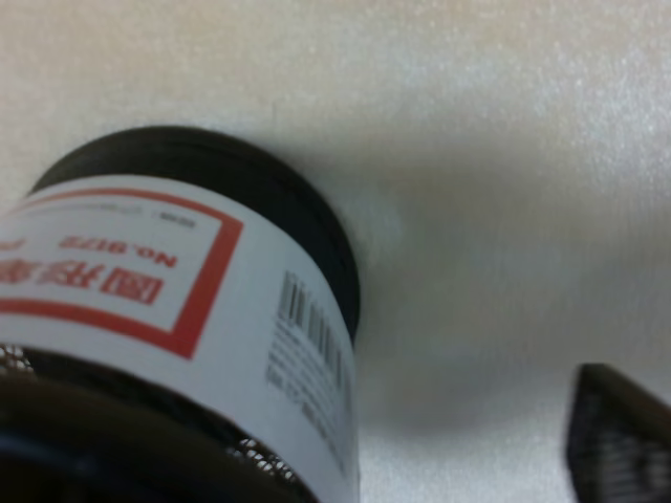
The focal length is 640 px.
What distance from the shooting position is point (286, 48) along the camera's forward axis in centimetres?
13.2

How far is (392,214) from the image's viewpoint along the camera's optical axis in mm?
146

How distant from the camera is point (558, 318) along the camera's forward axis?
0.514 feet

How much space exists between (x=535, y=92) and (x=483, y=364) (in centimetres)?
6.7

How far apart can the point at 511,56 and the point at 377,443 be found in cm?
10.3

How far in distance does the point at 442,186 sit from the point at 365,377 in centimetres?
5.4

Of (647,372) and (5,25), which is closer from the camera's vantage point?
(5,25)

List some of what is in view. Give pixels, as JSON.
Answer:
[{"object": "barcode", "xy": [315, 335]}, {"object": "label", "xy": [210, 346]}, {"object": "pen cup", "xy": [210, 168]}]

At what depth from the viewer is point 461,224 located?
0.147 meters

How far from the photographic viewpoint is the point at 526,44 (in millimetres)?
132

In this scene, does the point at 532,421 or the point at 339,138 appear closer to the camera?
the point at 339,138

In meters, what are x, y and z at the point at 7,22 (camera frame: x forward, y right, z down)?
(0.129, -0.066, -0.046)

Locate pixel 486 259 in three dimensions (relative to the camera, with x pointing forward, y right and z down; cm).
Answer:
(15.1, 3.5, 0.2)

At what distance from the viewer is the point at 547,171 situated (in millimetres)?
142

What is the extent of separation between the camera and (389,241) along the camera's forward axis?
0.148m

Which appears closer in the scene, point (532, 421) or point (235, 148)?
point (235, 148)

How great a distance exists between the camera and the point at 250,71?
0.436 ft

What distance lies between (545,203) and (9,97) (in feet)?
0.387
